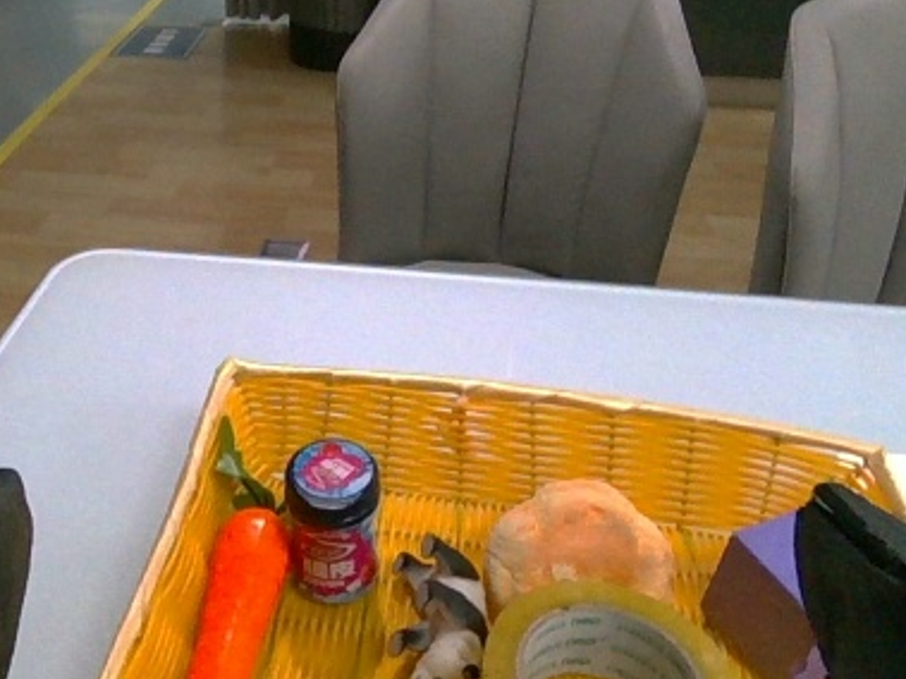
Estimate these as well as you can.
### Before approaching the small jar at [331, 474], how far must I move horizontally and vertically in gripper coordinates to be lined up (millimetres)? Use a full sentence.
To line the gripper up with the small jar at [331, 474] in its own frame, it should move 1 mm left and 231 mm down.

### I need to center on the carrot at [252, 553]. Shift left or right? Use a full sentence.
To grasp the carrot at [252, 553], the jaws have to slide left.

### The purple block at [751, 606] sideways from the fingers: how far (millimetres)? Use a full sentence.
To line the gripper up with the purple block at [751, 606], it needs to move 202 mm right.

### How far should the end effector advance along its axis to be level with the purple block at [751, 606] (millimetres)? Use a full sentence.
The fingertips would come level with the purple block at [751, 606] after a forward move of 248 mm.

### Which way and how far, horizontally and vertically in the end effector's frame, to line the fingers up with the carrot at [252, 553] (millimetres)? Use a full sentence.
To center the carrot at [252, 553] on the tool axis, the gripper moves 41 mm left and 276 mm down.

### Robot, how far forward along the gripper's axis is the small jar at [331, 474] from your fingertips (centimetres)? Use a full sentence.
Along where the gripper points, the separation between its tips and the small jar at [331, 474] is 28.4 cm.

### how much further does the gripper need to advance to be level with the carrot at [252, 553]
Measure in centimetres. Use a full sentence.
In the gripper's forward direction, the gap from the tips to the carrot at [252, 553] measures 27.7 cm.

